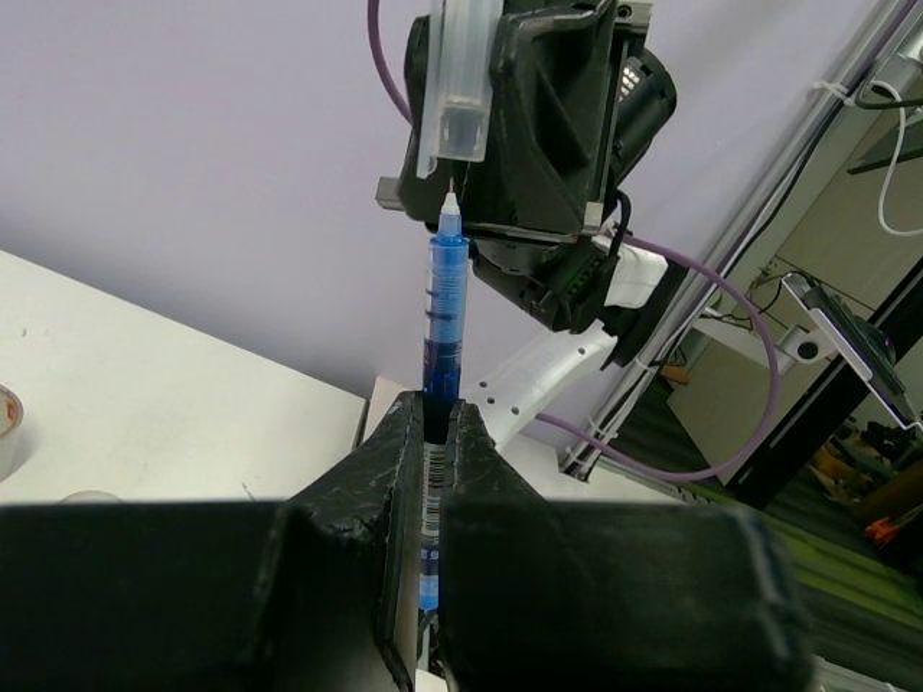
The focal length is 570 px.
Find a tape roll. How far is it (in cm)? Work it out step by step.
Position in the image: (10, 407)
Endpoints: (12, 392), (12, 470)
Size in pixels = 470 - 392 = 78 px
Actual size: about 5.7 cm
Depth = focal length * actual size / size in pixels = 570 * 5.7 / 78 = 41.7 cm
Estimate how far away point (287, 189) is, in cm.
64.3
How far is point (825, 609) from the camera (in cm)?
260.2
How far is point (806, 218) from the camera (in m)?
3.40
